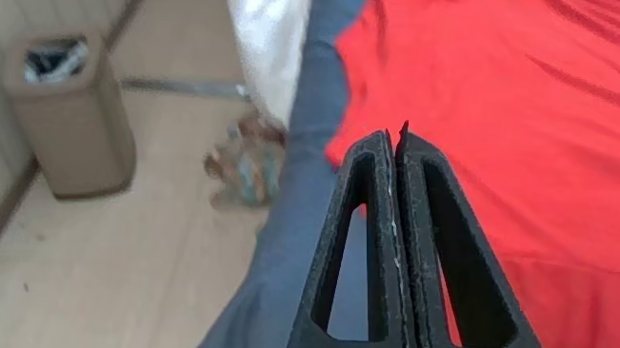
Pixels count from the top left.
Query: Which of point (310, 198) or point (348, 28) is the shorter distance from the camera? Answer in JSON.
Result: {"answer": "point (310, 198)"}
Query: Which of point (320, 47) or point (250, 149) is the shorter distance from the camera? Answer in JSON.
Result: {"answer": "point (320, 47)"}
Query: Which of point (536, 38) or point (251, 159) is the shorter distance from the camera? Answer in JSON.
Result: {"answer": "point (536, 38)"}
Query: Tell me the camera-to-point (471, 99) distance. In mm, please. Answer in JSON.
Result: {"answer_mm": 582}
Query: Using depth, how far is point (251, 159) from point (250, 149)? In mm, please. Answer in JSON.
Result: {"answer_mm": 39}
